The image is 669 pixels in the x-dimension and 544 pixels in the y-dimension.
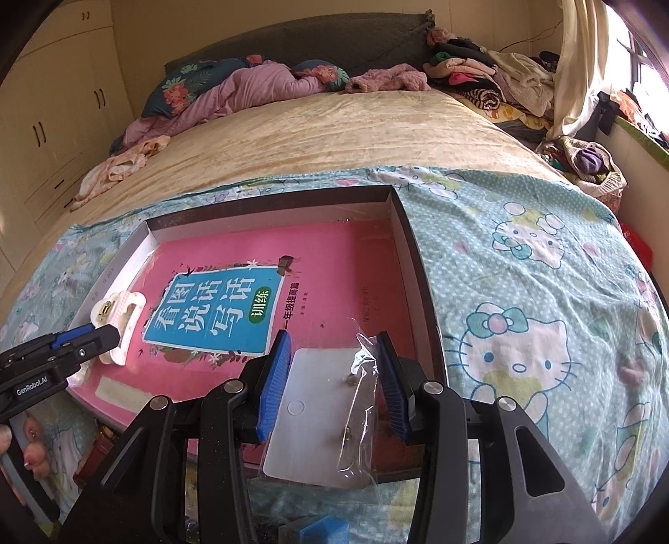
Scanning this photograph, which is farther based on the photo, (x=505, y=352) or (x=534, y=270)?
(x=534, y=270)

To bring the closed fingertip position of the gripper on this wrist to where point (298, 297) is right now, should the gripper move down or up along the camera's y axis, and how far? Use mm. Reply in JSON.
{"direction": "up", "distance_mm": 20}

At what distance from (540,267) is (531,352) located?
99 millimetres

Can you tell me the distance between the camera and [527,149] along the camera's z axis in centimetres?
40.8

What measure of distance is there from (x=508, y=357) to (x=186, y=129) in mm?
1553

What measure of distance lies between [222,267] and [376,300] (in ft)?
0.464

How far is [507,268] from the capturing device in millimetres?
183

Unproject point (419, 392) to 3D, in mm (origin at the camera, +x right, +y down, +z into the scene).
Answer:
(28, 38, 73)

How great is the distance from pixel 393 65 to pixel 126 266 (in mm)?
1875

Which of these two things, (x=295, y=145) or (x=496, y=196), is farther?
(x=295, y=145)

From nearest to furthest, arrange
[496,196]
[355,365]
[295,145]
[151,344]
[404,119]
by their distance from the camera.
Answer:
[355,365]
[151,344]
[496,196]
[295,145]
[404,119]

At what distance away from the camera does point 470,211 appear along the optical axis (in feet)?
0.799

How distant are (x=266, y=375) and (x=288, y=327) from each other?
0.282ft

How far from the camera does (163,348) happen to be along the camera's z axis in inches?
6.41

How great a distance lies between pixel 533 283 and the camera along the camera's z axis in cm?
16.6

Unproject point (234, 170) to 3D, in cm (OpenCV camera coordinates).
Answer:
(-17.5, -18.6, 41.0)

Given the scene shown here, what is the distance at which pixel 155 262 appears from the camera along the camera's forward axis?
9.74 inches

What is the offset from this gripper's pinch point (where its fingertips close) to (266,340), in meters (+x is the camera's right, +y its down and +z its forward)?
(-0.044, 0.007, 0.034)

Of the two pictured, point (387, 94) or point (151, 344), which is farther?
point (387, 94)

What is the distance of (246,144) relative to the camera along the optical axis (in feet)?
1.692

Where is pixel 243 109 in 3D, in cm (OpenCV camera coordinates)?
(-46.9, -87.2, 109.4)

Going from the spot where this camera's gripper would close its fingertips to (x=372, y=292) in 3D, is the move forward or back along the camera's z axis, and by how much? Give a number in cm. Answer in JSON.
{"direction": "forward", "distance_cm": 5.5}

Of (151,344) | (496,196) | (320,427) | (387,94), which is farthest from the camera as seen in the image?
(387,94)

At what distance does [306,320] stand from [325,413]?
0.264 ft

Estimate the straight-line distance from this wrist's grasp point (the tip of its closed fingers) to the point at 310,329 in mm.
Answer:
39

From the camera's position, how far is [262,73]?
3.277 ft

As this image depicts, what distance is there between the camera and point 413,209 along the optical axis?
0.259m
